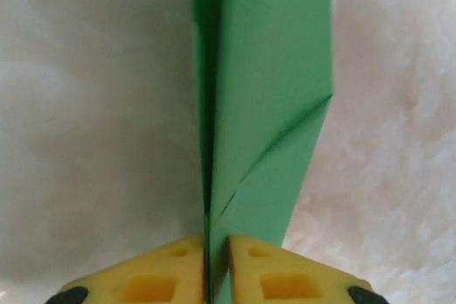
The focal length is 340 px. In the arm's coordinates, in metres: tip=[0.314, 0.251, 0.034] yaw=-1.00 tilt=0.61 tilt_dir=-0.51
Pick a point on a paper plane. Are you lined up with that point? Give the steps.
Paper plane: pixel (272, 58)
Going straight down, the gripper lands at: (219, 251)
Error right in the image ≈ 0.041 m
Error up in the image ≈ 0.051 m
Image right, in the arm's axes = (cos(yaw), sin(yaw)) = (cos(-1.00), sin(-1.00)) = (0.540, -0.841)
Image up, in the arm's axes = (-sin(yaw), cos(yaw)) = (0.841, 0.540)
Move = error right × image right + error up × image up = 0.041 × (0.540, -0.841) + 0.051 × (0.841, 0.540) = (0.065, -0.007) m
Goal = tip + move = (0.314, 0.251) + (0.065, -0.007) = (0.379, 0.244) m
Distance to move = √(0.065² + (-0.007)²) = 0.065 m
Lined up (within 0.02 m)? 0.065 ≥ 0.02, so no
